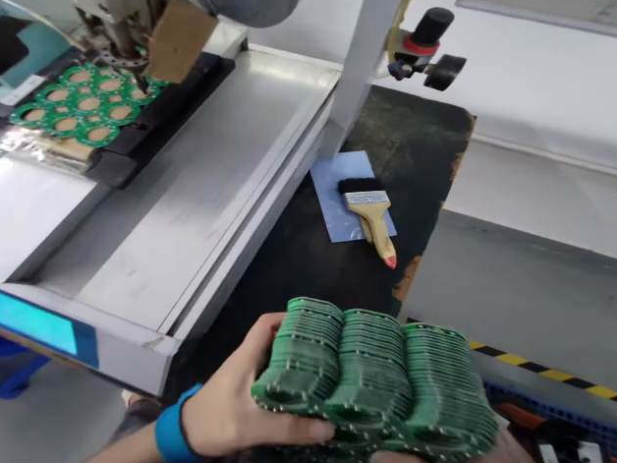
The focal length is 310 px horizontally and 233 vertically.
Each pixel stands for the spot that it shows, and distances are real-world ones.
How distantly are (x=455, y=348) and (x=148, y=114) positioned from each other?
376 millimetres

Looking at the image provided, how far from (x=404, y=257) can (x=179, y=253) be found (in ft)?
1.092

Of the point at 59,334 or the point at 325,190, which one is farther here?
the point at 325,190

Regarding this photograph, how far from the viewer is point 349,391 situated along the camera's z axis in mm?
172

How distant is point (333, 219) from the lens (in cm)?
49.8

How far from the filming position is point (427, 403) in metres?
0.173

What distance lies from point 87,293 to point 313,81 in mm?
448

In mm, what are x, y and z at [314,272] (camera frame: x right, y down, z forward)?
(6, 80, 464)

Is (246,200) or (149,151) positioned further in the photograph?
(246,200)

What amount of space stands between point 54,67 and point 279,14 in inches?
10.33

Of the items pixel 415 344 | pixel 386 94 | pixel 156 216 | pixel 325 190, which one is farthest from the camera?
pixel 386 94

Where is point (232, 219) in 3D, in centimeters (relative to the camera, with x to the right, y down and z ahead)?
(-8.6, -1.8, 33.7)

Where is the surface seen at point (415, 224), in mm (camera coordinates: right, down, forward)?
(166, -17, 508)

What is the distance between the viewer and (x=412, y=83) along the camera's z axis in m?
1.013

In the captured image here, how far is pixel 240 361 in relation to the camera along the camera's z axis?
0.222 meters

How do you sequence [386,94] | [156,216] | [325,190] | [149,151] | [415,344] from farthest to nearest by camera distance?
1. [386,94]
2. [325,190]
3. [156,216]
4. [149,151]
5. [415,344]

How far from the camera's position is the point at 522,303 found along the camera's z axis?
1.548m

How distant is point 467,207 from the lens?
42.58 inches

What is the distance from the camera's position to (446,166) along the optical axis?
0.562 metres

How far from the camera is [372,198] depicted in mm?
509

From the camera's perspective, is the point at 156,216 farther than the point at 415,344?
Yes

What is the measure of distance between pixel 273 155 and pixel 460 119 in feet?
1.387

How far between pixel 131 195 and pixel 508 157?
3.047 feet
